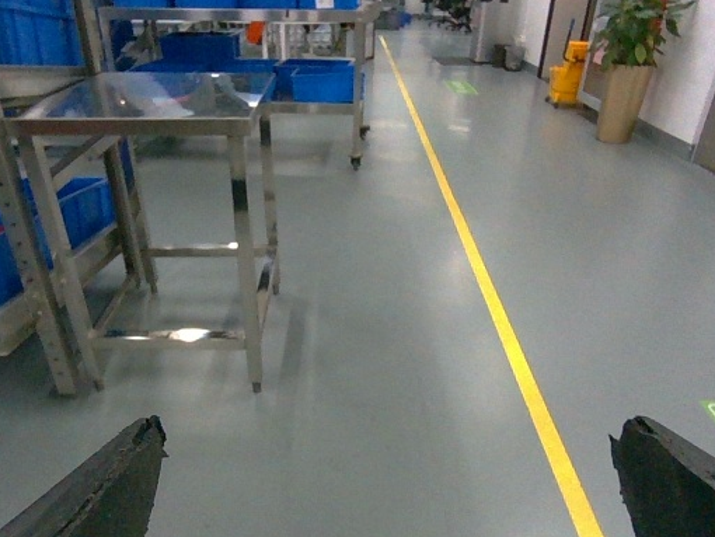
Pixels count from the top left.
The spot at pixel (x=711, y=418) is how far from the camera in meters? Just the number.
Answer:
1.6
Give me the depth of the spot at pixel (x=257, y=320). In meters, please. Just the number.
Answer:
1.5
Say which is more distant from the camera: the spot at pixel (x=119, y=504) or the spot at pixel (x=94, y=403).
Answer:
spot at pixel (x=94, y=403)
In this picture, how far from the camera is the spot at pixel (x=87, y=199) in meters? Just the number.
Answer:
1.9
